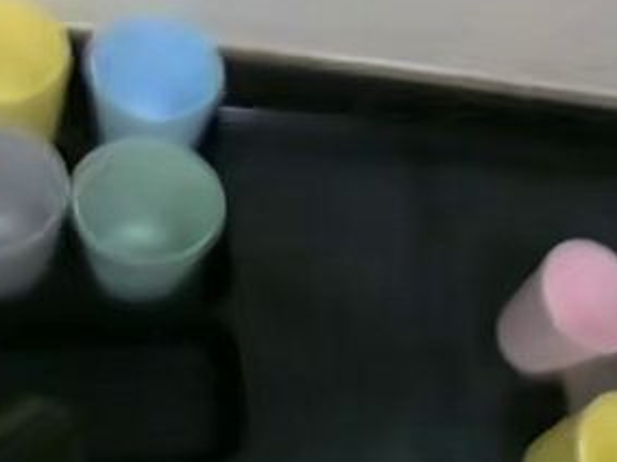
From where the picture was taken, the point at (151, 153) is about 40.9 centimeters away.
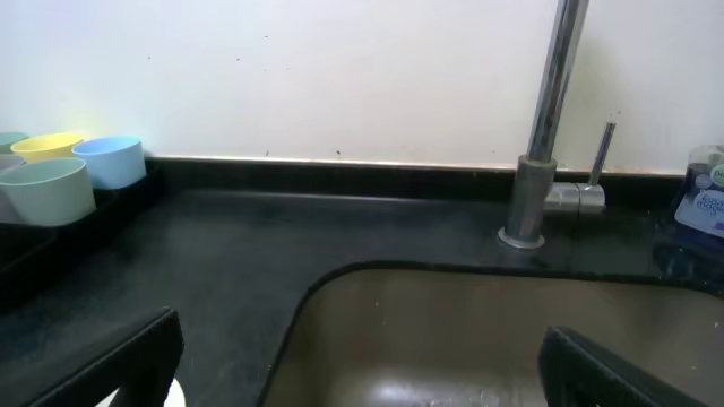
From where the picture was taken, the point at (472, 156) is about 48.3 centimeters away.
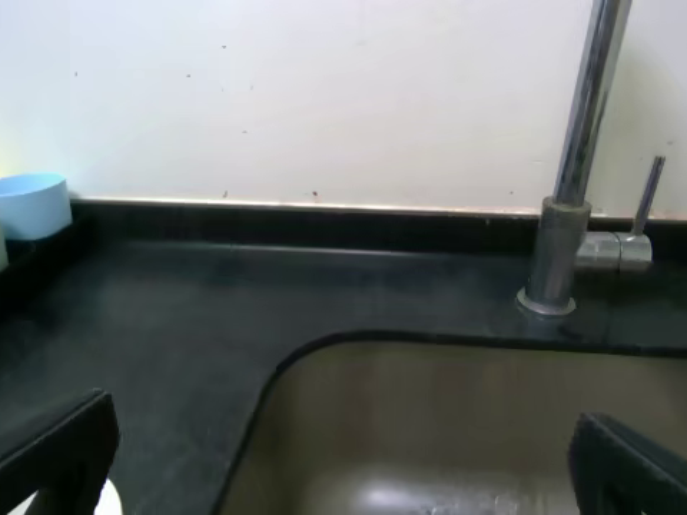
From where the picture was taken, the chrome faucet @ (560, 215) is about 36.4 centimeters away.
